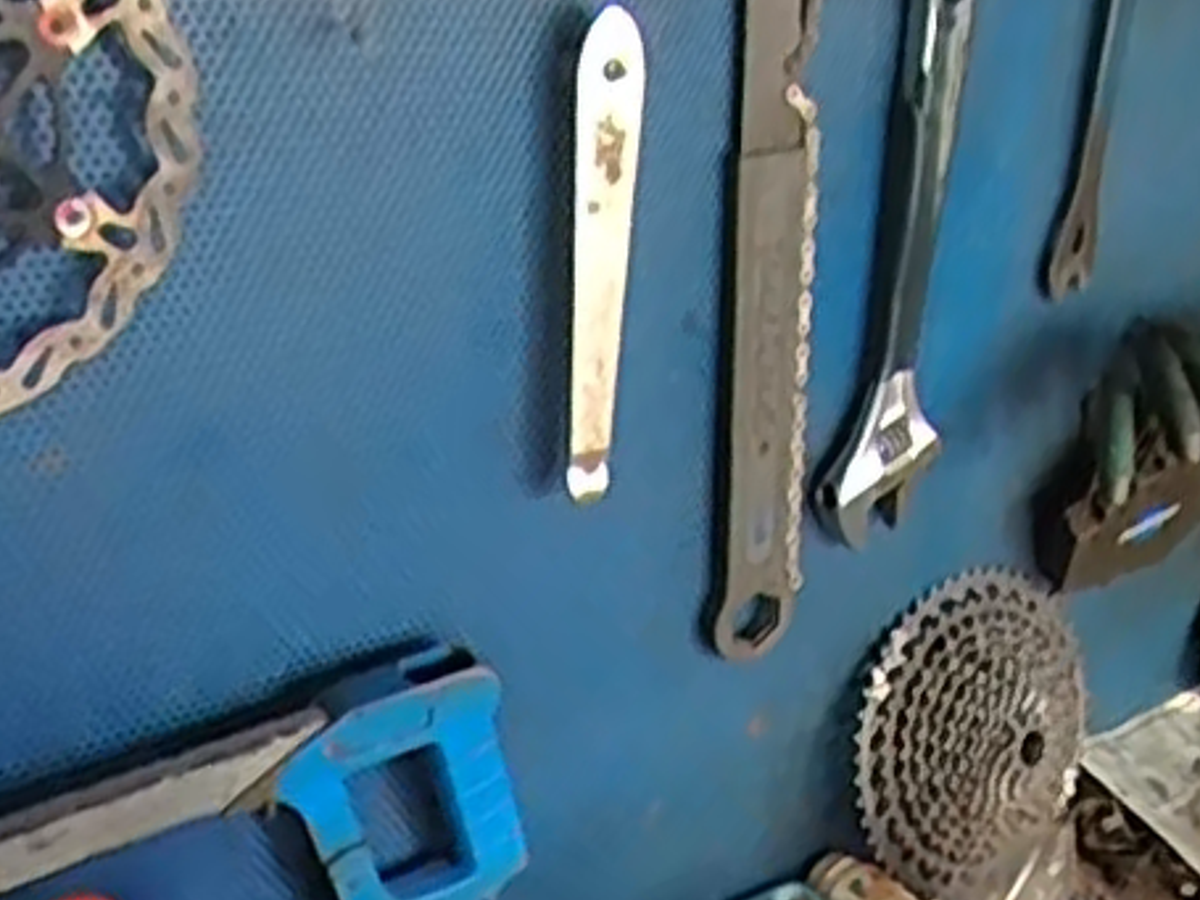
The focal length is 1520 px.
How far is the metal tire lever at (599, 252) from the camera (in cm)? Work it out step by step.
Endpoints: (611, 3), (599, 499)
True size ≈ 19.6 cm
Size in pixels = √((611 - 599)² + (499 - 3)²) = 496 px
Depth = focal length · true size / size in pixels = 1520 · 19.6 / 496 = 60.1 cm
